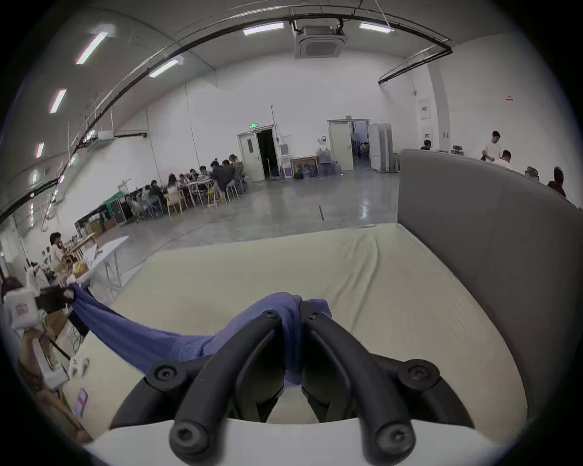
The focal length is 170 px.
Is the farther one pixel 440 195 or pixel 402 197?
pixel 402 197

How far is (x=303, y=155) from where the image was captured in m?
6.372

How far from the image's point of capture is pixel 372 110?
5.348m

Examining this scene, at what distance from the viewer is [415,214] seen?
2.794 feet

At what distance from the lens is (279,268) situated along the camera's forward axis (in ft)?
2.788

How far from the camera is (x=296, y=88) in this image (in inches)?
201.42

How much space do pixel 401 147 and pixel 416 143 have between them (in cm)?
86.5

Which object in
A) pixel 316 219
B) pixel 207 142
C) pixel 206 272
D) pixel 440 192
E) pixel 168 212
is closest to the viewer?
pixel 440 192

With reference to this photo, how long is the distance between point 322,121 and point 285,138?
5.217 ft

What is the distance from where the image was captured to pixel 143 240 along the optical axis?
10.402ft

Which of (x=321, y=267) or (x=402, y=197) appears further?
(x=402, y=197)

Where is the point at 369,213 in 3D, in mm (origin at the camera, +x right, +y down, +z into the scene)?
(1259, -321, 2588)

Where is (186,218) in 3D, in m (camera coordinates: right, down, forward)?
(-2.696, -0.383, 3.936)

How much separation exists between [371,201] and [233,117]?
20.086 feet

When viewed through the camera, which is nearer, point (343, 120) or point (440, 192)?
point (440, 192)

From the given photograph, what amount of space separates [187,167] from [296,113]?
5.192m

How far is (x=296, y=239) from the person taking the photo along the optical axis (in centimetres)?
108.3

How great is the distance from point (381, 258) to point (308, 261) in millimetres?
369

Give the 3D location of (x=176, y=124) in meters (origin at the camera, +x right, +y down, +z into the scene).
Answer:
(-5.087, -4.830, 5.513)

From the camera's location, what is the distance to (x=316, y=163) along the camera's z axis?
19.642ft

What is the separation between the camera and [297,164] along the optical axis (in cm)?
611.1

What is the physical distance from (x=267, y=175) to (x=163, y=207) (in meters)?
4.272

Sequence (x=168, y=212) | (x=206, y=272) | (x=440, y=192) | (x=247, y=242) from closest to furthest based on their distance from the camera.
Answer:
(x=440, y=192)
(x=206, y=272)
(x=247, y=242)
(x=168, y=212)
